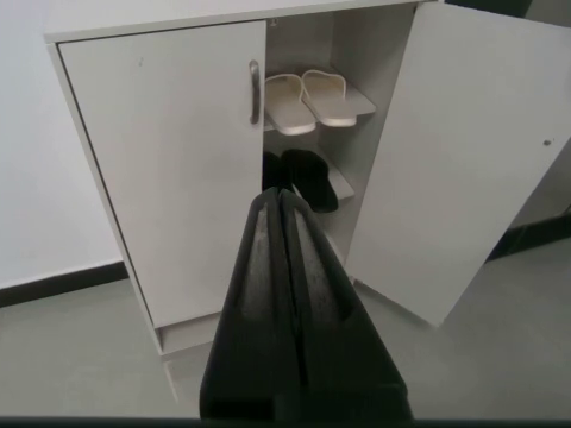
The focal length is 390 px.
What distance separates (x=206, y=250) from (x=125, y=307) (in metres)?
0.457

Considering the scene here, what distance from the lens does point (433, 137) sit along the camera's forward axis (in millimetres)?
675

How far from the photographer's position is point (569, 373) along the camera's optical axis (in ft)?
3.471

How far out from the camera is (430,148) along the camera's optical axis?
2.264 ft

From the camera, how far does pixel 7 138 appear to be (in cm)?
70.8

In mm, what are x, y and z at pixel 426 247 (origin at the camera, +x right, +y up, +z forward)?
(282, -69, 822)

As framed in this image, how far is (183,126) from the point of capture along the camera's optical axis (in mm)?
524

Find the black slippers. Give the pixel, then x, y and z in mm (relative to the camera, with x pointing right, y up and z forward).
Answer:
[307,178], at (46, 79, 889)

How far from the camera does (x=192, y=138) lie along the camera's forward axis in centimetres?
54.2

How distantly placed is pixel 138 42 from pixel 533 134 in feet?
1.847

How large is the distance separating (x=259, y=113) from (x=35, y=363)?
2.762 ft

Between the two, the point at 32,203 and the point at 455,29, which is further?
the point at 32,203

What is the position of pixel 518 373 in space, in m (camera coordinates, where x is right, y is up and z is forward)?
(0.583, -0.405, 1.037)

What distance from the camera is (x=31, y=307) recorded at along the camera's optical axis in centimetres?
98.9

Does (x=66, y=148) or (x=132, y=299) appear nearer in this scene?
(x=66, y=148)

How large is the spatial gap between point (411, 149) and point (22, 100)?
710 mm

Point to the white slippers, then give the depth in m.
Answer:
(317, 98), 0.707 m

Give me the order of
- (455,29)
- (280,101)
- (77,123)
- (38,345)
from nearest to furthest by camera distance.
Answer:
(77,123) → (455,29) → (280,101) → (38,345)

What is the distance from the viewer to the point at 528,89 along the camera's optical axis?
0.575m
